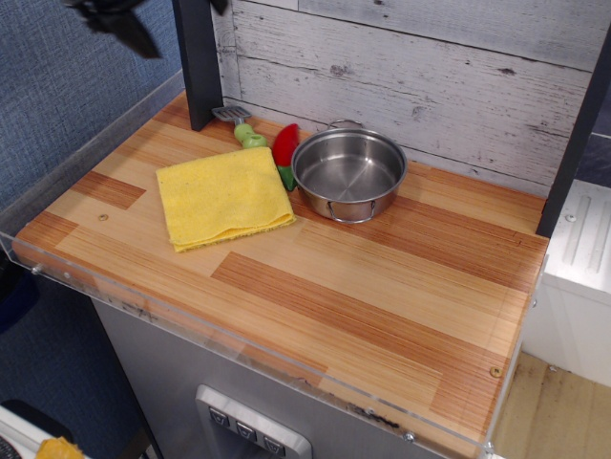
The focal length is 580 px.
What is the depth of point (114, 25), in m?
0.346
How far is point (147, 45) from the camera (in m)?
0.375
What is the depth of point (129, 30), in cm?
35.5
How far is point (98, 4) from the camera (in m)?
0.342
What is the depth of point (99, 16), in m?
0.349
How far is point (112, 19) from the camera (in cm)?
34.3
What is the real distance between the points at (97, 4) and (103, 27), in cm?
1.6
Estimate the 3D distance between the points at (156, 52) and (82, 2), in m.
0.063
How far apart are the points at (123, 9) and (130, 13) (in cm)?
0.5
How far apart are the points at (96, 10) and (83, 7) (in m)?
0.012
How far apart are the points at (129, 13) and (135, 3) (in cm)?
0.9
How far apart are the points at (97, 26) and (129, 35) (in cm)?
1.9
